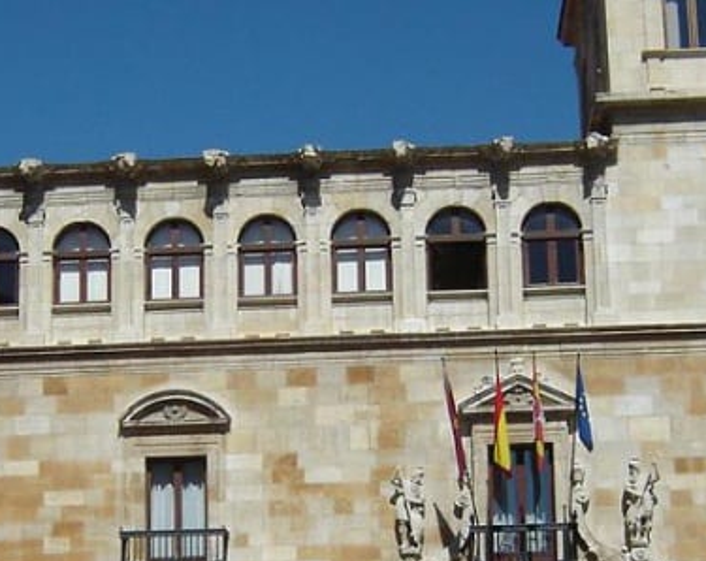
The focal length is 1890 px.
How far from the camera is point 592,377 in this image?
33737 millimetres

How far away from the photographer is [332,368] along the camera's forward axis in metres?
34.1

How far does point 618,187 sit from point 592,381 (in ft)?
11.9

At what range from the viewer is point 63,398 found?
34.4 m

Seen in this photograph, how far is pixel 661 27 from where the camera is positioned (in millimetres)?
35219

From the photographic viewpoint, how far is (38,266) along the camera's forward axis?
35.0 metres

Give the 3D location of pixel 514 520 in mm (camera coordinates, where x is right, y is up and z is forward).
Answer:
(2863, -4243, 33425)

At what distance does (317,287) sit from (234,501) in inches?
165

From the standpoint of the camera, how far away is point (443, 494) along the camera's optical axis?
3350cm

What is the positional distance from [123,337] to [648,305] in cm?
952

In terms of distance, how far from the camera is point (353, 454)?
33.8m

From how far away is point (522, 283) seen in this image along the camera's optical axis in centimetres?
3433

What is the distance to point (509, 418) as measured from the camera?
110 ft

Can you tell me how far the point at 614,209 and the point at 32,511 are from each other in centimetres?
1186

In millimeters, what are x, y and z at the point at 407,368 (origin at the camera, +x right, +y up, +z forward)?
(980, -1573, 34013)

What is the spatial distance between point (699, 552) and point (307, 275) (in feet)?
28.0

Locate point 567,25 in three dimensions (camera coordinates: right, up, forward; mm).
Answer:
(4676, 5556, 41768)

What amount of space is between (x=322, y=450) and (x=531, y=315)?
14.7 ft
